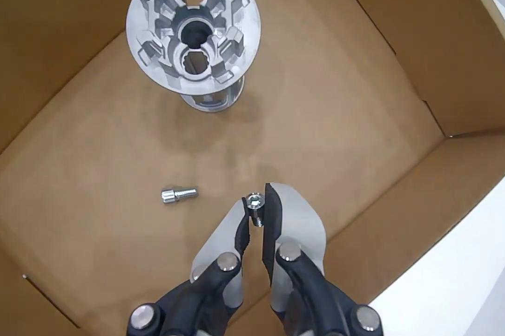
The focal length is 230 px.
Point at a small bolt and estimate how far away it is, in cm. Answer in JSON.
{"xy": [175, 194], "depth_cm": 14.6}
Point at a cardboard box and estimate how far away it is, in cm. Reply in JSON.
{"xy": [392, 95], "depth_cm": 15.8}
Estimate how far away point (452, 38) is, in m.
0.113
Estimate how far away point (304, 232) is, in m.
0.091
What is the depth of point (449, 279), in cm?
17.0
